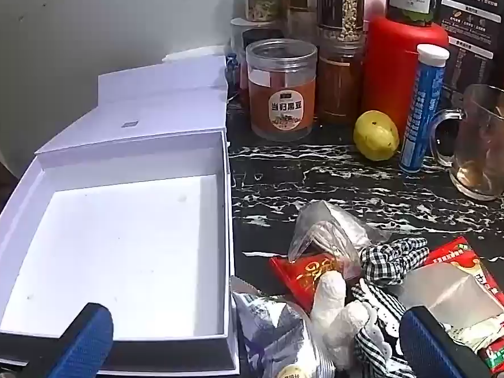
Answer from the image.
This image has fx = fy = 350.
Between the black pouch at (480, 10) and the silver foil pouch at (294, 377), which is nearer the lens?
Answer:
the silver foil pouch
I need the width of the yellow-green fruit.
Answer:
0.058 metres
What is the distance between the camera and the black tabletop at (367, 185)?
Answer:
0.361 metres
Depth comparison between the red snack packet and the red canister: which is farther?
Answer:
the red canister
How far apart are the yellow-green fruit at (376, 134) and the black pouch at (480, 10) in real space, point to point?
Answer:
0.221 metres
